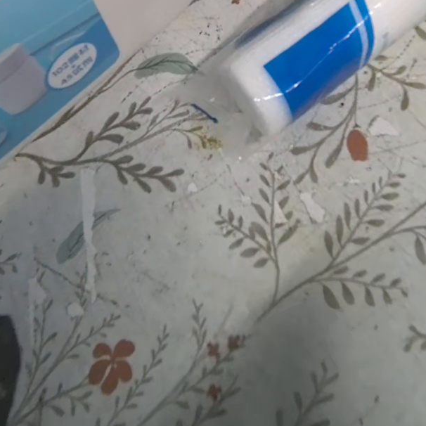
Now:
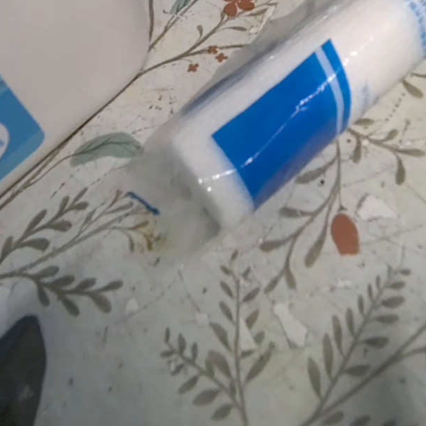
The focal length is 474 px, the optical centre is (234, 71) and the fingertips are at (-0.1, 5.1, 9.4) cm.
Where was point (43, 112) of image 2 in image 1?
[121, 35]
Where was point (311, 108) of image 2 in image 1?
[342, 48]
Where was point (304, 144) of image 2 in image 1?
[334, 76]
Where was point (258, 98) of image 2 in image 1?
[300, 37]
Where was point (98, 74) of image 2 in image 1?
[162, 5]
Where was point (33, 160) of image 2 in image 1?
[109, 72]
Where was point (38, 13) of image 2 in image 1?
out of view
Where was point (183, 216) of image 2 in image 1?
[238, 126]
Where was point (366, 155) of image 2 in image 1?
[378, 85]
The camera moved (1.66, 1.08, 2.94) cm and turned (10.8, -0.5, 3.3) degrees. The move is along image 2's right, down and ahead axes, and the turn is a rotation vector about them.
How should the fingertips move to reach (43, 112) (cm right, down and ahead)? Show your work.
Same point in image 1: (121, 35)
Lens distortion: small
Corrected for the turn = (121, 35) rotated by (-10.8, 0.5, -3.3) degrees = (126, 131)
Parallax in x = 126 - 43 = 83 px
Pixels from centre = 126 - 234 = -108 px
Depth = (focal length · move right - pixels from centre · move ahead) / parallax = (474 · 1.66 - (-108) · 2.94) / 83 = (786.84 - (-317.52)) / 83 = 1104.36 / 83 = 13.3 cm
Right of the camera = (x - centre x) · depth / focal length = (43 - 234) · 13.3 / 474 = -5.4 cm
Down from the camera = (y - centre y) · depth / focal length = (112 - 71) · 13.3 / 474 = 1.2 cm
From the fingertips = (right, down, depth) - fingertips = (-5.4, 1.2, 13.3) - (-0.1, 5.1, 9.4) = (-5.3, -3.9, 3.9) cm
Is that point where the fingertips would close? no
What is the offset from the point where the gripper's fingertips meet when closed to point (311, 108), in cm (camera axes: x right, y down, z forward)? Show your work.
Same point in image 1: (342, 48)
Lens distortion: small
Corrected for the turn = (342, 48) rotated by (-10.8, 0.5, -3.3) degrees = (348, 131)
Parallax in x = 348 - 311 = 37 px
Pixels from centre = 348 - 234 = 114 px
Depth = (focal length · move right - pixels from centre · move ahead) / parallax = (474 · 1.66 - 114 · 2.94) / 37 = (786.84 - 335.16) / 37 = 451.68 / 37 = 12.2 cm
Right of the camera = (x - centre x) · depth / focal length = (311 - 234) · 12.2 / 474 = 2.0 cm
Down from the camera = (y - centre y) · depth / focal length = (108 - 71) · 12.2 / 474 = 1.0 cm
From the fingertips = (right, down, depth) - fingertips = (2.0, 1.0, 12.2) - (-0.1, 5.1, 9.4) = (2.1, -4.1, 2.8) cm
Is that point where the fingertips would close? no
